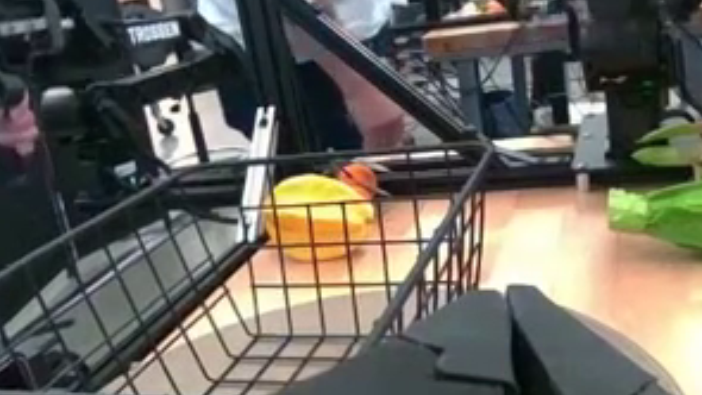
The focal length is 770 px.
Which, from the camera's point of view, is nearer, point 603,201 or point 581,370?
point 581,370

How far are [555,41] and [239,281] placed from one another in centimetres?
151.2

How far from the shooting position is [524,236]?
0.646 metres

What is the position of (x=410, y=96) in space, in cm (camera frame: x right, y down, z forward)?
(6.3, -10.3, 77.5)

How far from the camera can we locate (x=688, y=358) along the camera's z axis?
42.6cm

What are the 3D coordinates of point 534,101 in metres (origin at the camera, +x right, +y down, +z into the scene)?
(0.852, -0.445, 3.468)

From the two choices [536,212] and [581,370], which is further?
[536,212]

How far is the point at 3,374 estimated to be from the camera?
1.515 ft

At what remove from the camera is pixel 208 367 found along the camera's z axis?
52.6 centimetres

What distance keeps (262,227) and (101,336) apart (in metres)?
0.230

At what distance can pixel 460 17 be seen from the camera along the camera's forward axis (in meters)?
2.148

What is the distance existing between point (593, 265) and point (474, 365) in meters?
0.523

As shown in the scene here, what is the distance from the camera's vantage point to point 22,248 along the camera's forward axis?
9.665 ft

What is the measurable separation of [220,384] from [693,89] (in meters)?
0.502

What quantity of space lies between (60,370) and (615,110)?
0.523m

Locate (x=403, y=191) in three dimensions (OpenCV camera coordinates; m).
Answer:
(0.058, -0.006, 0.809)

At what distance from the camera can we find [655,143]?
0.679 meters

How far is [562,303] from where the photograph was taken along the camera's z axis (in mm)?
521

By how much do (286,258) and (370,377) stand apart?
24.51 inches

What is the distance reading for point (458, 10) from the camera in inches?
90.74
